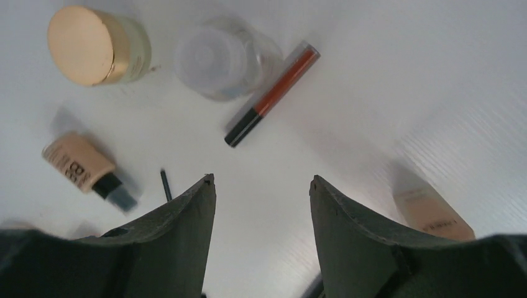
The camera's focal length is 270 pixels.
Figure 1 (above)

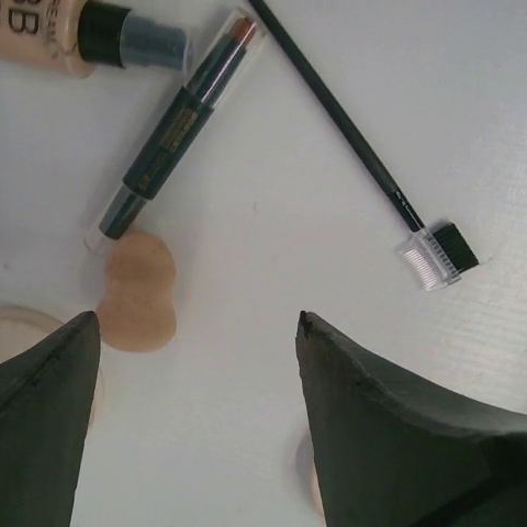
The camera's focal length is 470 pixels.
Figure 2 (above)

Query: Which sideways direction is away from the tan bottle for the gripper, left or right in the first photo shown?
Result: right
